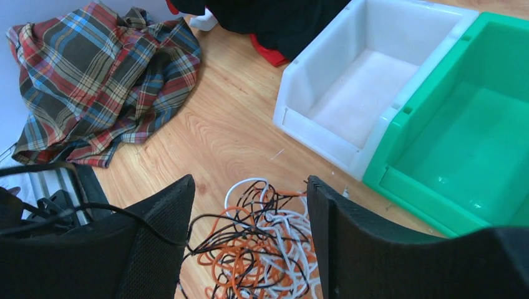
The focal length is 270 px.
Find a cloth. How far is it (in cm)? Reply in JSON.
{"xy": [109, 65], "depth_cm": 37.7}
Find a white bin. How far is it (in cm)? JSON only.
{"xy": [353, 77], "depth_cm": 34.4}
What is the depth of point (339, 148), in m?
0.262
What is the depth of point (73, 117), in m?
0.401
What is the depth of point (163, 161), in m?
0.383
